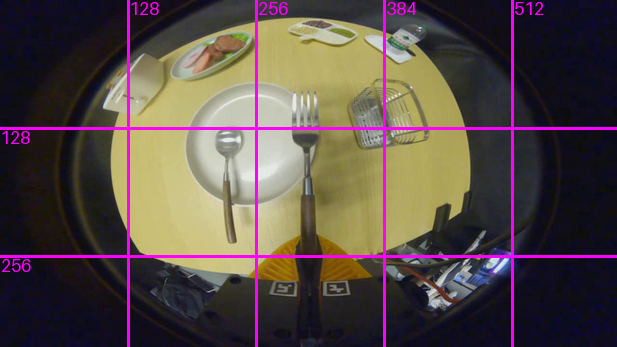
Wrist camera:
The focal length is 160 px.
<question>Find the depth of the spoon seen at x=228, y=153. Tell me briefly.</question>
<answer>The depth of the spoon seen at x=228, y=153 is 214 millimeters.</answer>
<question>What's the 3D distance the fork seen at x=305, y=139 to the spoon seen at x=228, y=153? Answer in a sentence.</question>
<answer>As the crow flies, the fork seen at x=305, y=139 to the spoon seen at x=228, y=153 is 147 millimeters.</answer>
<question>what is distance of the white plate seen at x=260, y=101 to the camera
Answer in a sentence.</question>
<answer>The camera sees the white plate seen at x=260, y=101 at a depth of 217 millimeters.</answer>
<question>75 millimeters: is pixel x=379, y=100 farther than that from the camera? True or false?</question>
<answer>true</answer>
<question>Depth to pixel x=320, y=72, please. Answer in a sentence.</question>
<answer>From the viewpoint of this photo, pixel x=320, y=72 is 237 millimeters away.</answer>
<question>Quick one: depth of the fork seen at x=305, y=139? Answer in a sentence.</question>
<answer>The fork seen at x=305, y=139 lies at roughly 133 millimeters from the camera.</answer>
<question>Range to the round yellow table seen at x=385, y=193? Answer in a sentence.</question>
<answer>The round yellow table seen at x=385, y=193 is at a depth of 272 millimeters.</answer>
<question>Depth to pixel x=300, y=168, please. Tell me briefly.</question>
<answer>The photo places pixel x=300, y=168 at a depth of 226 millimeters.</answer>
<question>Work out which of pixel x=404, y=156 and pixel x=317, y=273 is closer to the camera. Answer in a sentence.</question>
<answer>Pixel x=404, y=156 and pixel x=317, y=273 differ in depth, and the closer of them is pixel x=317, y=273.</answer>
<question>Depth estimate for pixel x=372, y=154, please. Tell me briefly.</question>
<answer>Pixel x=372, y=154 sits 262 millimeters from the camera.</answer>
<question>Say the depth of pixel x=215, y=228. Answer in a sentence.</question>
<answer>The estimated depth of pixel x=215, y=228 from the camera is 238 millimeters.</answer>
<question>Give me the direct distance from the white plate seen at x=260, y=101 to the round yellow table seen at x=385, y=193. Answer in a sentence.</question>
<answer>As the crow flies, the white plate seen at x=260, y=101 to the round yellow table seen at x=385, y=193 is 287 millimeters.</answer>
